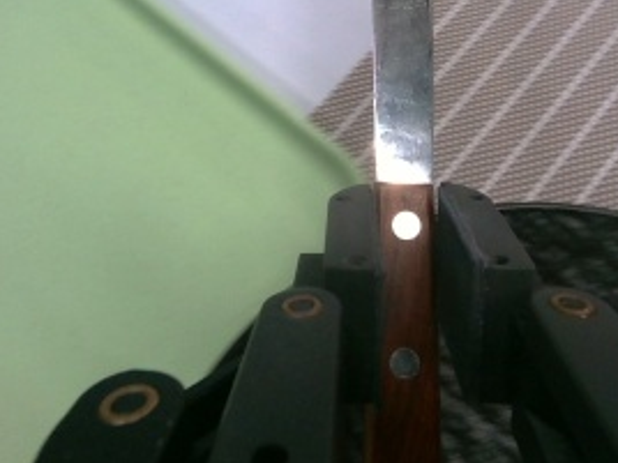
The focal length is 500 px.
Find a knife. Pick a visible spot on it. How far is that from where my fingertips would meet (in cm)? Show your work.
Where the fingertips would meet: pixel (398, 226), depth ~ 11.2 cm
Knife: pixel (402, 418), depth ~ 8.8 cm
Ahead = object depth - fingertip depth = 8.8 - 11.2 = -2.4 cm
Right of the fingertips ~ -0.1 cm
Down from the fingertips ~ 3.2 cm
Total distance = sqrt(ahead**2 + right**2 + down**2) = sqrt((-2.4)**2 + (-0.1)**2 + 3.2**2) = 4.0 cm
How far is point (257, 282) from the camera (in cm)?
15.9
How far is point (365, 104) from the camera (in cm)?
17.6
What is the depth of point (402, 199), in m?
0.10
